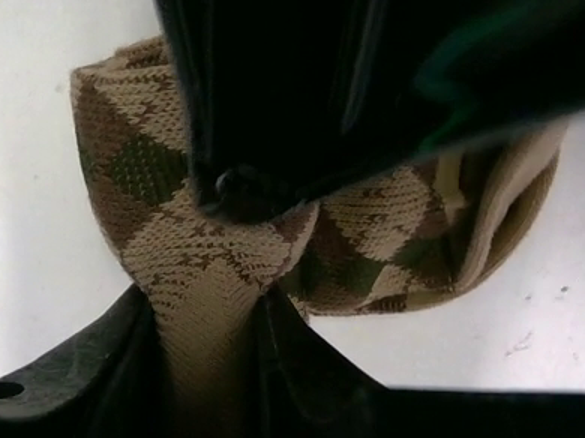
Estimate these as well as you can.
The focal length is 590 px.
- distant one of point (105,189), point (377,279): Point (377,279).
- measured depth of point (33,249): 16.4 centimetres.
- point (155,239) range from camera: 11.2 centimetres.
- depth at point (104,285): 16.9 centimetres.
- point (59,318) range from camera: 17.2 centimetres.
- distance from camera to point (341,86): 7.9 centimetres.
